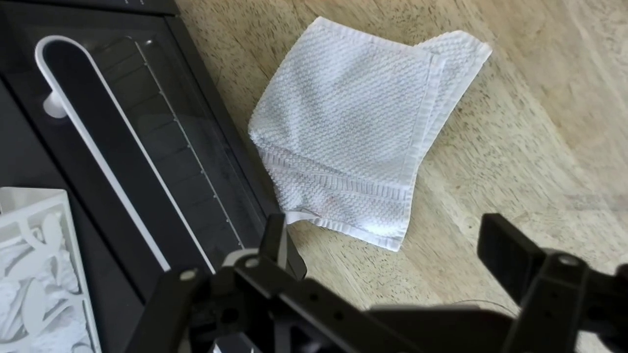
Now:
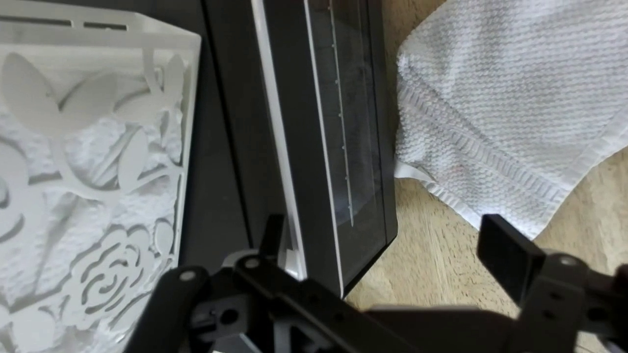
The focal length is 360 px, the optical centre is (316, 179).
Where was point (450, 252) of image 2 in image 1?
[354, 267]
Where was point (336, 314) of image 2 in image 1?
on the gripper
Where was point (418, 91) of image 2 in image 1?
[276, 154]
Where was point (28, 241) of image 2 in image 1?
out of view
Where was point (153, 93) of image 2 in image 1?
[37, 248]
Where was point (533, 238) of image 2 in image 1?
[404, 232]
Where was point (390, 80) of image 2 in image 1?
[252, 151]
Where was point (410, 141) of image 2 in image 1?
[286, 192]
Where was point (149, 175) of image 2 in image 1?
[54, 312]
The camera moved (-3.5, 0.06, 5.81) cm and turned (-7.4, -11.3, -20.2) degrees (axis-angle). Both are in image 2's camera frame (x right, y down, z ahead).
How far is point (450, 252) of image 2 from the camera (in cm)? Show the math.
In image 1: (354, 267)
Lens distortion: small
Corrected for the turn = (354, 267) rotated by (7.4, 11.3, 20.2) degrees = (399, 242)
Parallax in x = 399 - 450 = -51 px
Pixels from centre = 399 - 316 = 83 px
Depth = (focal length · move right - pixels from centre · move ahead) / parallax = (360 · (-3.5) - 83 · 5.81) / (-51) = (-1260 - 482.23) / (-51) = -1742.23 / (-51) = 34.2 cm
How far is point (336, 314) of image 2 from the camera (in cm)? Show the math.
In image 1: it moves with the camera, so can't triangulate
Depth ≈ 8.7 cm
